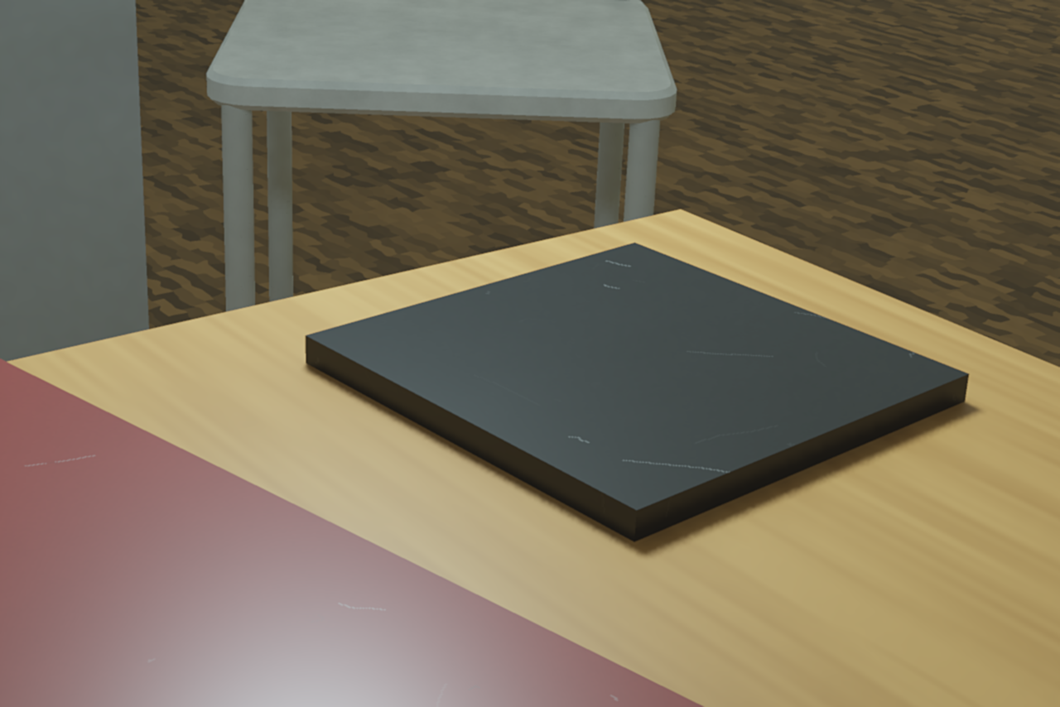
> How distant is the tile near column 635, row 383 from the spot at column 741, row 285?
Approx. 0.06 m
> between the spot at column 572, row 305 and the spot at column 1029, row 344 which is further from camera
The spot at column 1029, row 344
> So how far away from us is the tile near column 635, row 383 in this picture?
Approx. 0.33 m
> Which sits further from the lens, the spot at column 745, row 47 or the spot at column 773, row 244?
The spot at column 745, row 47
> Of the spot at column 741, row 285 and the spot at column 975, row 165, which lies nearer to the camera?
The spot at column 741, row 285
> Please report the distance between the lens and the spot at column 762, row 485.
Approx. 0.31 m
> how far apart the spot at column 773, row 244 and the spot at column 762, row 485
Approx. 2.44 m
